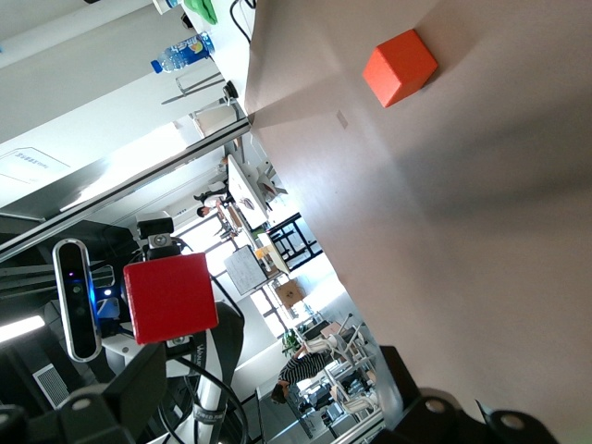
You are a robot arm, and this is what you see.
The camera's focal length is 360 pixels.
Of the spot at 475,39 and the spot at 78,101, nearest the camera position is the spot at 475,39.
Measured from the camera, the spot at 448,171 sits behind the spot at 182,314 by 16 cm.
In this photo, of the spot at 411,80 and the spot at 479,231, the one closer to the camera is the spot at 411,80.
